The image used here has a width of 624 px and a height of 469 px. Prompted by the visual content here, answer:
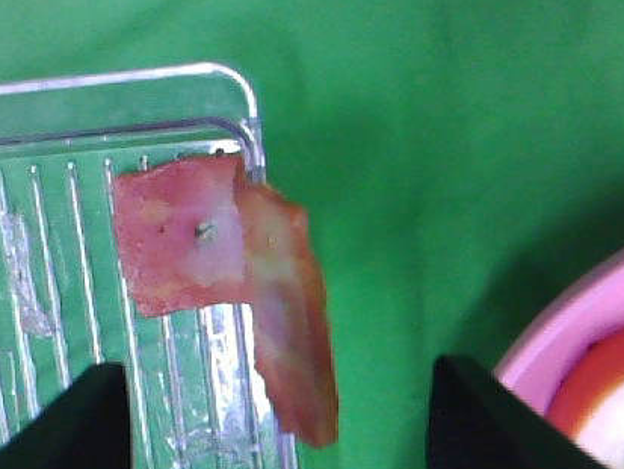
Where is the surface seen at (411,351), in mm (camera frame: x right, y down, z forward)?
(28, 33, 214)

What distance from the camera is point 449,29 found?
0.645 feet

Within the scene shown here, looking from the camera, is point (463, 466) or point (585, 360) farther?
point (585, 360)

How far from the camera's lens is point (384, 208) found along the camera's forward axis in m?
0.206

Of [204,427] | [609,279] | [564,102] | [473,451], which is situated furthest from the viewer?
[204,427]

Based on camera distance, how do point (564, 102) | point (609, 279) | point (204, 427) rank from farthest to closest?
point (204, 427), point (564, 102), point (609, 279)

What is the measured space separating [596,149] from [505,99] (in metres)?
0.027

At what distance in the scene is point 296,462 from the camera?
0.728 feet

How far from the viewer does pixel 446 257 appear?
8.19 inches

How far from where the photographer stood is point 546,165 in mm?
202

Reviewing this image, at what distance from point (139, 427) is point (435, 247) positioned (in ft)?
0.338

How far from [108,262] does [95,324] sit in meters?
0.019

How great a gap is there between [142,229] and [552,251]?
11.3 centimetres

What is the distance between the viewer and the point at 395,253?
209mm

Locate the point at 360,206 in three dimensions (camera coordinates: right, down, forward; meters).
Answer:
(0.013, -0.008, 0.207)

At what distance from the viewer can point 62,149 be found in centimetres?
20.8

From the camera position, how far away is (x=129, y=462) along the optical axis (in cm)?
11.9

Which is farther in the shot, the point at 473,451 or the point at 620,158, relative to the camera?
the point at 620,158

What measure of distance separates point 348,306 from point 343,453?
0.045 metres

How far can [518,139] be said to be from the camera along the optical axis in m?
0.201

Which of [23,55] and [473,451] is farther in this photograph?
[23,55]

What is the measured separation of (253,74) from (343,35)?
0.026 meters

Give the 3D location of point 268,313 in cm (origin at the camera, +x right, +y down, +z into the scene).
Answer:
(-0.8, 1.5, 13.6)
